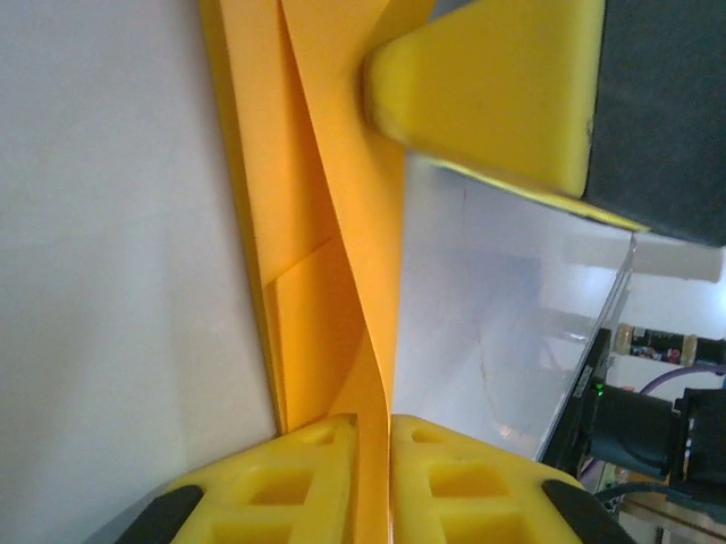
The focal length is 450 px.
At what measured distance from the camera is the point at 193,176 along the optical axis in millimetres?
64

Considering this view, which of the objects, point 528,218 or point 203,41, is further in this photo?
point 528,218

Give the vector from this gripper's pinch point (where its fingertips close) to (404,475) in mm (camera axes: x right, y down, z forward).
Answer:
(5, -4, -27)

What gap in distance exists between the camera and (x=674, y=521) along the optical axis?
0.96 m

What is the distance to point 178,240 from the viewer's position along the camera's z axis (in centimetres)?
6.3

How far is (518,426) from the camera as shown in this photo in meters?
0.24

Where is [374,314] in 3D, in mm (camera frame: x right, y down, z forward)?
(3, 10, 101)

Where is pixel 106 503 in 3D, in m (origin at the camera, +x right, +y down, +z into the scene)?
(-0.035, 0.032, 0.061)

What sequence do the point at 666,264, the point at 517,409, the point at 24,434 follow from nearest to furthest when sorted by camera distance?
1. the point at 24,434
2. the point at 517,409
3. the point at 666,264

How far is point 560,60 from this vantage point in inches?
2.62

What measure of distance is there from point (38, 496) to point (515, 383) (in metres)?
0.20

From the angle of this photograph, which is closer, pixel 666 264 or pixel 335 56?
pixel 335 56

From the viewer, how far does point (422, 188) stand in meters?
0.12

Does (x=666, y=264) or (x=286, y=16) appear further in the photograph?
(x=666, y=264)

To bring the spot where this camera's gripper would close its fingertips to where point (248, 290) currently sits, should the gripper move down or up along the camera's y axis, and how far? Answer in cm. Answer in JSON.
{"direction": "up", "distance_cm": 3.2}

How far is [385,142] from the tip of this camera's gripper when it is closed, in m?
0.06

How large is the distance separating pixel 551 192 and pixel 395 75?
0.04 meters

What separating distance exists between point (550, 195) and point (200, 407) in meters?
0.07

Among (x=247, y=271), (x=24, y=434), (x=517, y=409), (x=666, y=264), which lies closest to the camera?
(x=24, y=434)

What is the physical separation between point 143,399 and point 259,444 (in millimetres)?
27

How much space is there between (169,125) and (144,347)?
0.101ft

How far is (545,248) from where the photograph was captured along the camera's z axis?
0.732 feet

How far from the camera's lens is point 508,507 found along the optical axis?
0.06 meters

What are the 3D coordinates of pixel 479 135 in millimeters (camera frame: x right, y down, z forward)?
(20, -23, 76)

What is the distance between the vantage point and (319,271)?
0.280ft

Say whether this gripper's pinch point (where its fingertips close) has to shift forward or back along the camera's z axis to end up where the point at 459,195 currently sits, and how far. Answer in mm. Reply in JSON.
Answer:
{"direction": "forward", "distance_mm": 42}

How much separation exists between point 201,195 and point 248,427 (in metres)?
0.04
